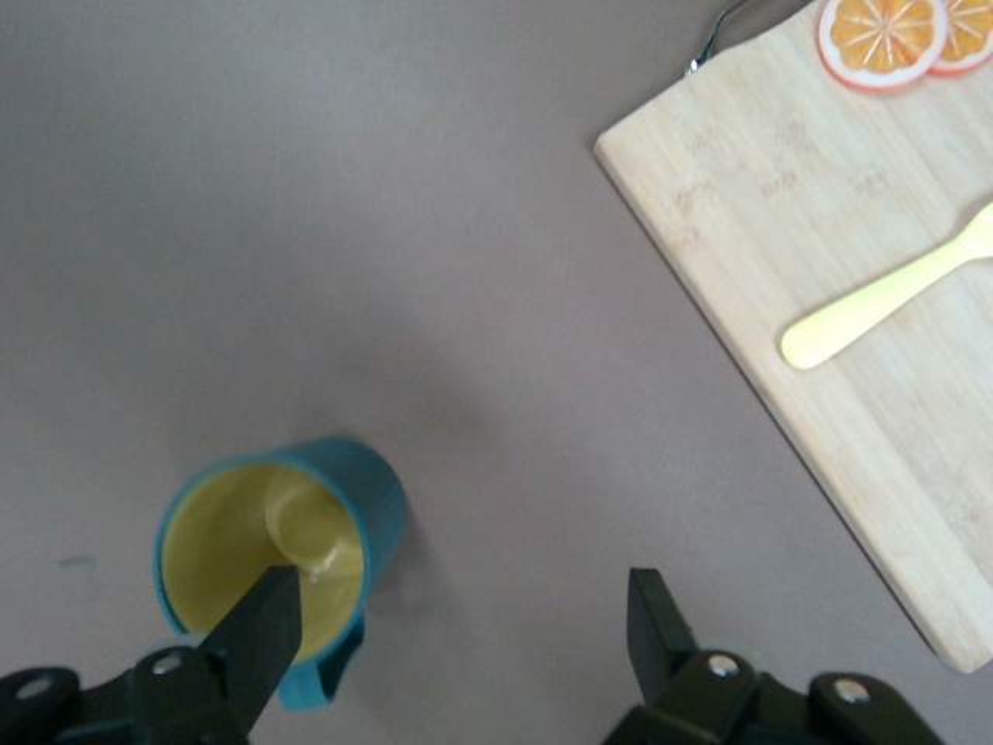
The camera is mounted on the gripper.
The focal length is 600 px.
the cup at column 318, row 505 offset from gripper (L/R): Left by 86 millimeters
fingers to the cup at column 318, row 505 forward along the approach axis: 149 millimeters
